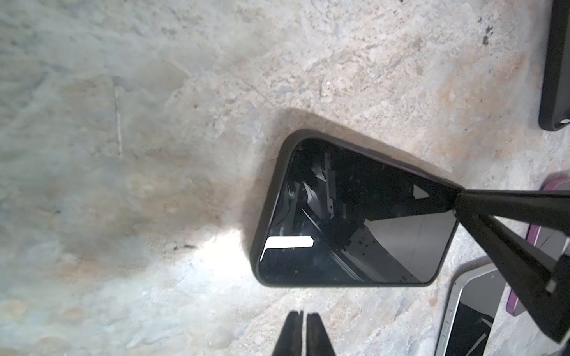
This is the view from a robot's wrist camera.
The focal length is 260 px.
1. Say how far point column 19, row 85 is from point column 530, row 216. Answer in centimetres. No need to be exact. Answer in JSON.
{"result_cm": 22}
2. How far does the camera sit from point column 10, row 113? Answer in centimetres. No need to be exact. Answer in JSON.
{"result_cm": 9}
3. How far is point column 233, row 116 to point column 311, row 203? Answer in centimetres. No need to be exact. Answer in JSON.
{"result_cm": 5}
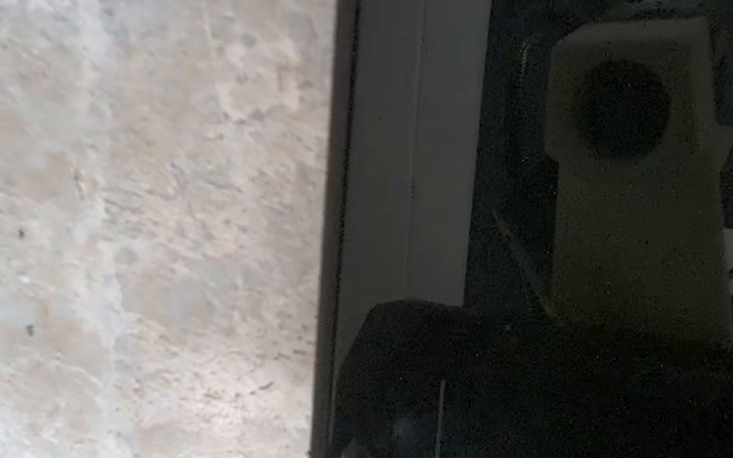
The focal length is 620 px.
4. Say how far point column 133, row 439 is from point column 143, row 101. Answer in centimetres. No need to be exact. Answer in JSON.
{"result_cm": 6}
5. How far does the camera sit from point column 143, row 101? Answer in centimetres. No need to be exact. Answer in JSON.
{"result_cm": 11}
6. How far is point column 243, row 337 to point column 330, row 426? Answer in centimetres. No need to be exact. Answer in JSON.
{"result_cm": 2}
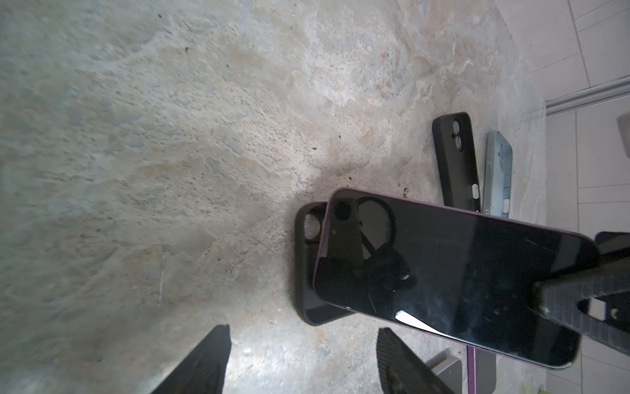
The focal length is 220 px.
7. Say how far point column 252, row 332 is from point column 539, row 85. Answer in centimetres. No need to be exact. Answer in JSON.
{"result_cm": 84}
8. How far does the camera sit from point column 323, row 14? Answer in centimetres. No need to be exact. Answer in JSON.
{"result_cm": 17}
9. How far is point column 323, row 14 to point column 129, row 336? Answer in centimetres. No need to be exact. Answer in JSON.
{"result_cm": 23}
